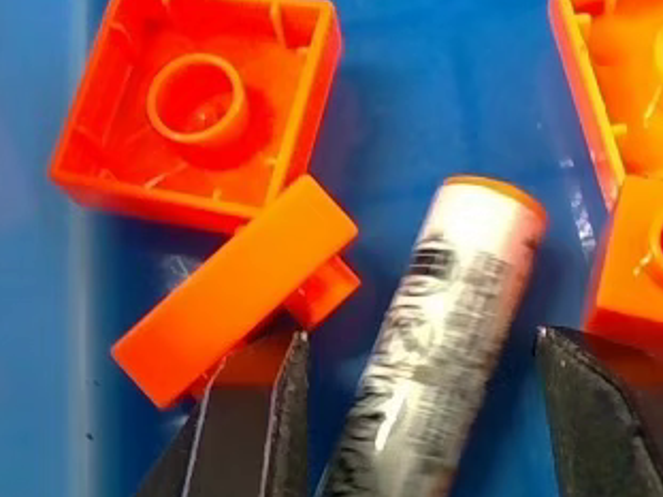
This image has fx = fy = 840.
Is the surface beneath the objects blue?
Yes, it's blue.
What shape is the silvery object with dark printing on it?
It is a cylinder.
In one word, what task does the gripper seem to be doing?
Grasping
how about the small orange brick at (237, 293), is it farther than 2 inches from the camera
yes
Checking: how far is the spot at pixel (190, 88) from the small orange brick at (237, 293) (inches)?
about 1.2 inches
